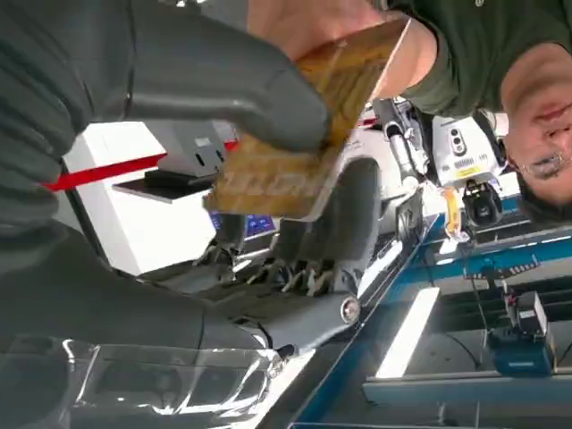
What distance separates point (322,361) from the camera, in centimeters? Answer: about 330.0 centimeters
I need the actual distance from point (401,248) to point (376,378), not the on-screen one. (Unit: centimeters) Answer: about 232.2 centimeters
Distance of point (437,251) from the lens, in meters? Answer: about 4.541 meters
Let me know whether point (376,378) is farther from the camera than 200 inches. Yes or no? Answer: no
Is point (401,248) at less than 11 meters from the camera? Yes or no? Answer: yes
